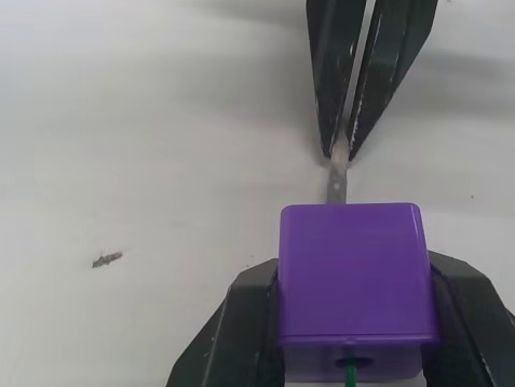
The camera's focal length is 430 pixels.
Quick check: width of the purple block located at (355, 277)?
1.1 inches
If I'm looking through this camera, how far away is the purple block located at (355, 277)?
3.1 inches
